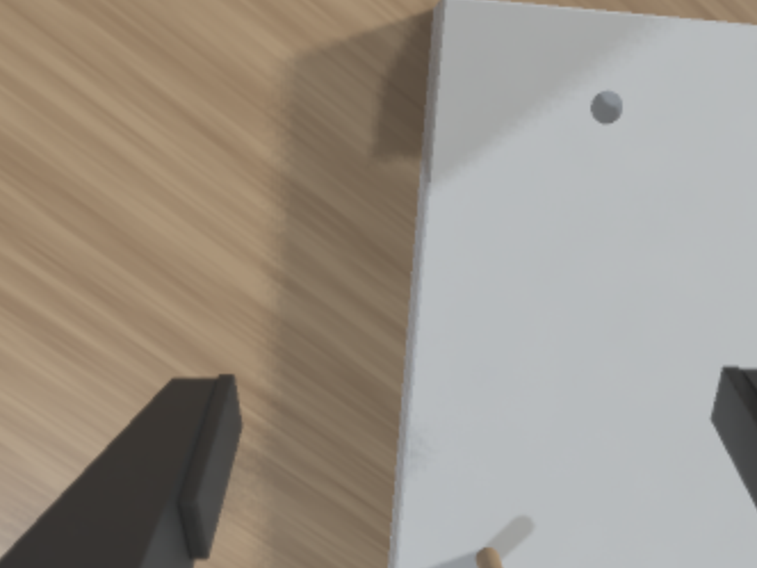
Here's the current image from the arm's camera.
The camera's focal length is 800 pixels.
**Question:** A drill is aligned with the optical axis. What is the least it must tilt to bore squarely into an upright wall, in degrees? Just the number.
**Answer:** 78

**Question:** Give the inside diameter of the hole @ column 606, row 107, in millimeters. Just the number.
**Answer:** 6

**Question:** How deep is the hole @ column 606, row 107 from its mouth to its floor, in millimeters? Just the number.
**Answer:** 3

